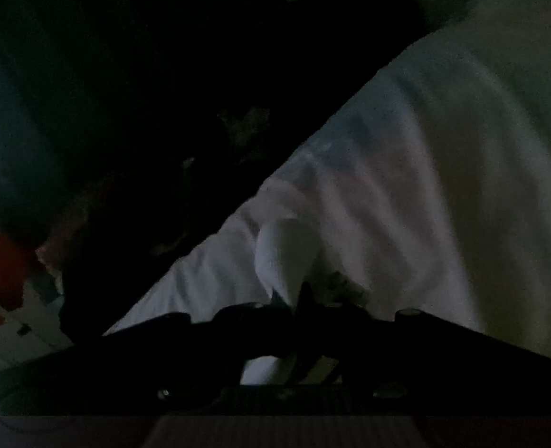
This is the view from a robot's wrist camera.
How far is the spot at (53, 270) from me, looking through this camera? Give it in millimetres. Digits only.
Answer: 897
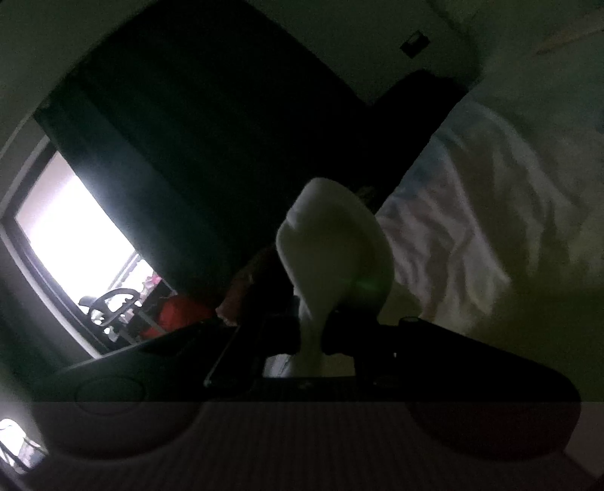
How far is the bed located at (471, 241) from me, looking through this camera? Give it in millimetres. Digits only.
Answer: 311
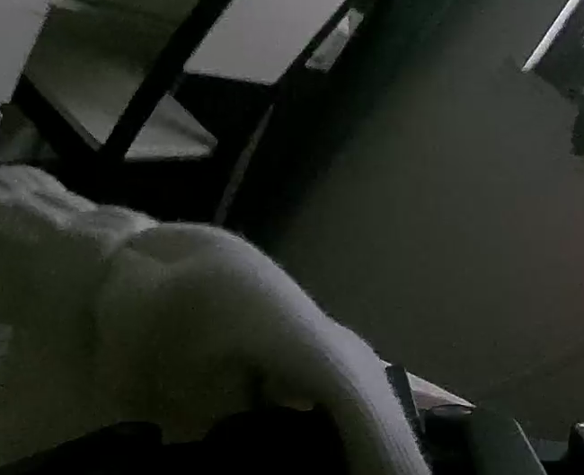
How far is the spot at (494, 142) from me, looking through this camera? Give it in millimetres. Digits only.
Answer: 1520
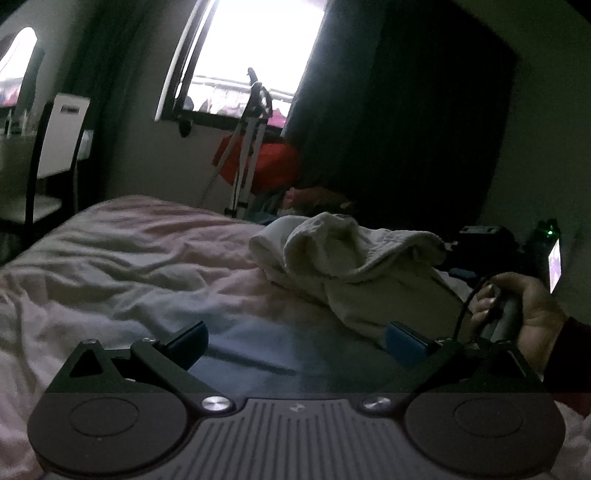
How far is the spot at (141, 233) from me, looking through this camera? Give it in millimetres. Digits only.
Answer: 410
